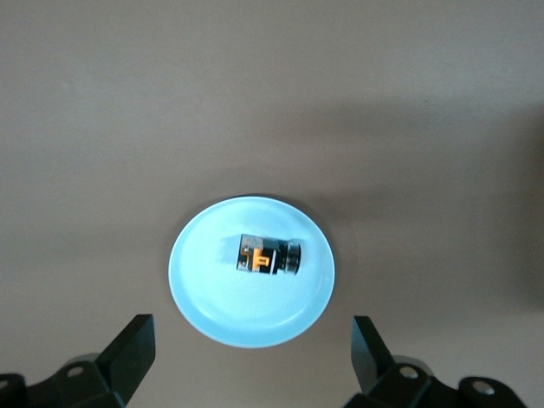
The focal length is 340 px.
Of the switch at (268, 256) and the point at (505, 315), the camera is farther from the point at (505, 315).
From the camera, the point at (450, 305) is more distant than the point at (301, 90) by three inches.
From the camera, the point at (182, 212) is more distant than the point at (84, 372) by eleven inches.
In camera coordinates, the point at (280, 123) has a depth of fourteen inches.
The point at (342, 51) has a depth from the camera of thirteen inches.
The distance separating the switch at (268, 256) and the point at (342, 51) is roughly nine inches.
